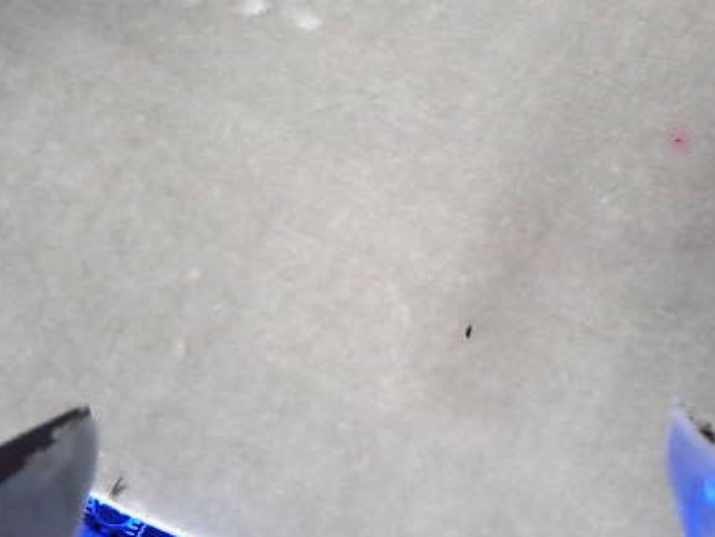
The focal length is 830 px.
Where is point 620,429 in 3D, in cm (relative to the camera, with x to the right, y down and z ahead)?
(11.8, 7.2, 36.6)

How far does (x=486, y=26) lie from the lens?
0.388 m

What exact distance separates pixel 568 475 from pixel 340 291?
0.130m

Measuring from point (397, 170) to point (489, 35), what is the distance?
3.08 inches

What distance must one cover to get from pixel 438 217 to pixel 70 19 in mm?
189

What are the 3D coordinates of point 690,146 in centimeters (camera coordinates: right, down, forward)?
(15.6, -5.8, 38.3)

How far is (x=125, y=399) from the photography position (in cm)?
36.3

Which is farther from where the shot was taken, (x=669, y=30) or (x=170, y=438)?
(x=669, y=30)

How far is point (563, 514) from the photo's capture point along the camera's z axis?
362 mm

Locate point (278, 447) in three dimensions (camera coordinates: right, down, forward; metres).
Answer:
(-0.034, 0.078, 0.362)

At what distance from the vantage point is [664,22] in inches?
15.36

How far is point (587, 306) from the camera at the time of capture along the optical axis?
37.3cm

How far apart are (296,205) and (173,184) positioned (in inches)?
2.18

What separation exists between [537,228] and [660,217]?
0.058 metres

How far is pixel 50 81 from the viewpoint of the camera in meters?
0.380

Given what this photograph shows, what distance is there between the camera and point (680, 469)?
113 mm

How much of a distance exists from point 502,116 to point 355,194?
0.078 m

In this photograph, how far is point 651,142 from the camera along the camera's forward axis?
1.257 ft

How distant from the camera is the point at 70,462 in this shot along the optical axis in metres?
0.108
